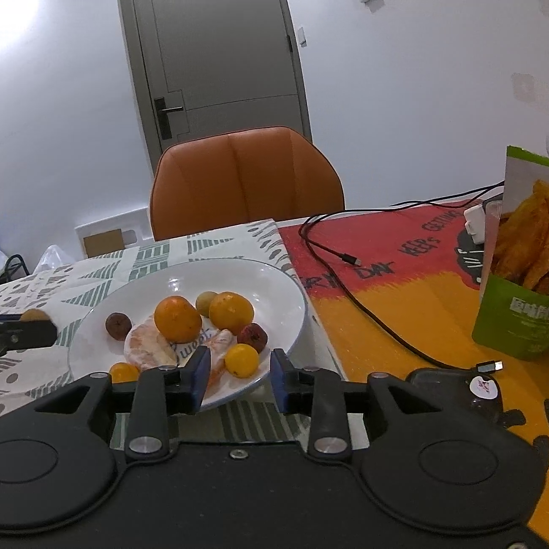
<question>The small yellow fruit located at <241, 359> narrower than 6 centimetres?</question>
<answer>Yes.</answer>
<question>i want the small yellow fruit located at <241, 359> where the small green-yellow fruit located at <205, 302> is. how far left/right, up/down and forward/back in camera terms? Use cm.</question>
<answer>3.3 left; 3.6 up; 7.1 forward</answer>
